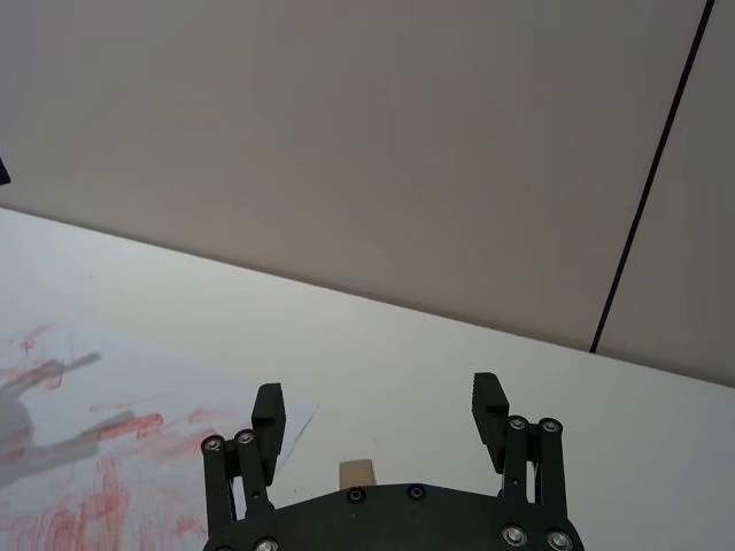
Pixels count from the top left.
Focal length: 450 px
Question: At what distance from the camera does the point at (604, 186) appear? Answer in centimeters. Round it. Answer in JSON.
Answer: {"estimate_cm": 33}

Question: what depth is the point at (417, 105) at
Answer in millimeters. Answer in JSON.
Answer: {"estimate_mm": 359}

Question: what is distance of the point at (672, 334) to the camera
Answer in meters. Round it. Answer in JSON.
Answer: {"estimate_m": 0.36}

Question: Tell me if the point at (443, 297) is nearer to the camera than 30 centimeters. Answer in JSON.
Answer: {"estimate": false}

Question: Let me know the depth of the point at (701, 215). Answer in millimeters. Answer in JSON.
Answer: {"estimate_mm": 313}

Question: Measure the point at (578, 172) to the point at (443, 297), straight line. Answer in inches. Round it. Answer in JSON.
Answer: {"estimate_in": 6}

